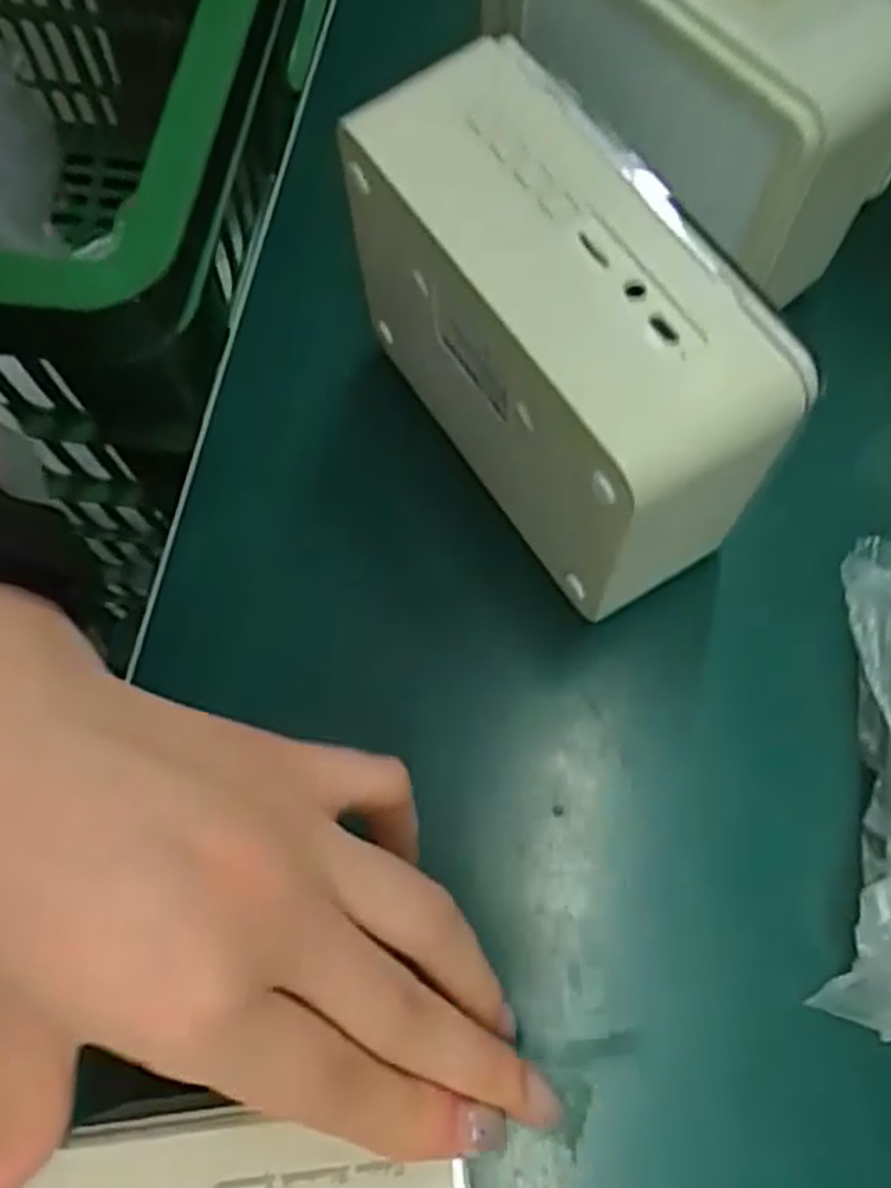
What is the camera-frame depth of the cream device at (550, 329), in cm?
26.8
